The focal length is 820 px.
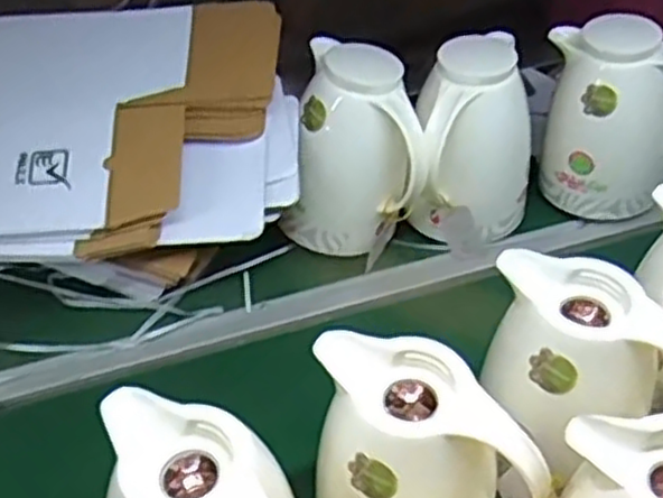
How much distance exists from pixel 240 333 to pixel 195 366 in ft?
0.20

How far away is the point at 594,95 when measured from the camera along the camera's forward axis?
0.94 metres

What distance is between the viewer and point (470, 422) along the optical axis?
579 mm

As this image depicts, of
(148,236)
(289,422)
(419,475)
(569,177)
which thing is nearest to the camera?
(419,475)

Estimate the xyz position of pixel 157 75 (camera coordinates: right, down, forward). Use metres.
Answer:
(-0.183, -0.182, 0.865)

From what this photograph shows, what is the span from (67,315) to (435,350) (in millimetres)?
478

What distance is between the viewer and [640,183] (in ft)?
3.28

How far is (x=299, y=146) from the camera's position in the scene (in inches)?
34.79

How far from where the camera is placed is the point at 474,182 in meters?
0.94

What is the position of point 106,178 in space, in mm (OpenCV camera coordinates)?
(-220, -69, 808)

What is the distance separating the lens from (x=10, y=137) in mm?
837

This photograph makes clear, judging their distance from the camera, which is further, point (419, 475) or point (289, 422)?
point (289, 422)

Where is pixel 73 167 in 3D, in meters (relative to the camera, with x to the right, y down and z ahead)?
(-0.254, -0.080, 0.812)

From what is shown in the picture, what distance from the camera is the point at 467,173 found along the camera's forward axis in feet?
3.07

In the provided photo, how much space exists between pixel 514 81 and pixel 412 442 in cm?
48.9

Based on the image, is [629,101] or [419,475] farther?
[629,101]

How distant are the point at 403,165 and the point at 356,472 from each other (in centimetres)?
39.6

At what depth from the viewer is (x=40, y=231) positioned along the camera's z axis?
0.81 metres

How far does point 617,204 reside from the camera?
1012mm

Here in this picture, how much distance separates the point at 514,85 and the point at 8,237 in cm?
55.8

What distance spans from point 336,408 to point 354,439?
0.091ft

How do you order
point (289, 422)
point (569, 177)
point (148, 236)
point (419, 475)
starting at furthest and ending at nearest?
point (569, 177) > point (289, 422) > point (148, 236) > point (419, 475)

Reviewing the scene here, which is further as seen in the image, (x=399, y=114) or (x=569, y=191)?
(x=569, y=191)
